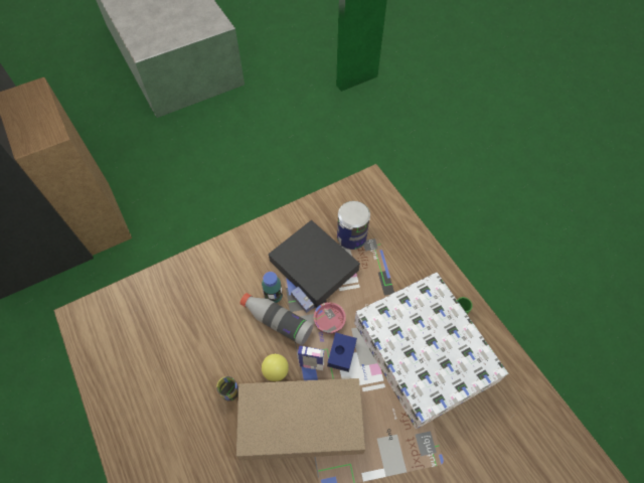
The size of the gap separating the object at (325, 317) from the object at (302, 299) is 0.012 m.
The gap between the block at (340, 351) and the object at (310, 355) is 0.008 m.
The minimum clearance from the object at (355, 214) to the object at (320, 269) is 0.016 m.
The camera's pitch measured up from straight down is 31 degrees.
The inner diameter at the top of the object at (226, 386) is 0.037 m.
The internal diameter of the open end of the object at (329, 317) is 0.064 m.
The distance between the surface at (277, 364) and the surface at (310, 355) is 0.077 m.
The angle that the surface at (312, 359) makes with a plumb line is 1 degree.
